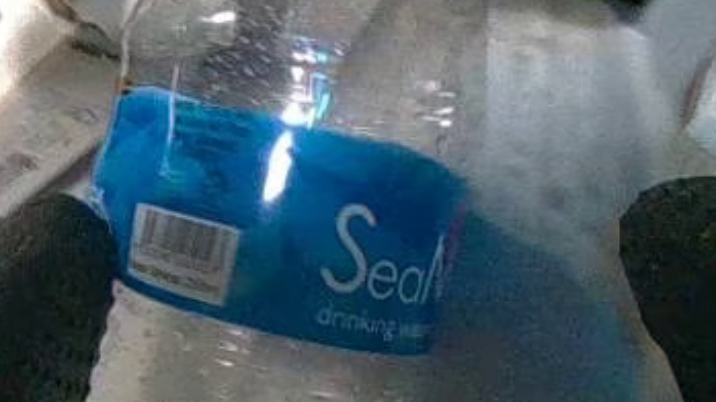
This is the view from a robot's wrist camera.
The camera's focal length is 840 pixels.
### Depth to the blue label at column 263, row 222, please. Answer in centimetres. A rough figure will do.
That's 10 cm.

### Would you say the blue label at column 263, row 222 is wider than 1 cm? (Y/N)
Y.

### How far does the blue label at column 263, row 222 extend at its longest, in centimetres? A rough figure will do.
Roughly 4 cm at its longest.

### The bottle at column 282, row 169 is how far from the camera, in centimetres? A rough figure will do.
The camera is 10 cm from the bottle at column 282, row 169.

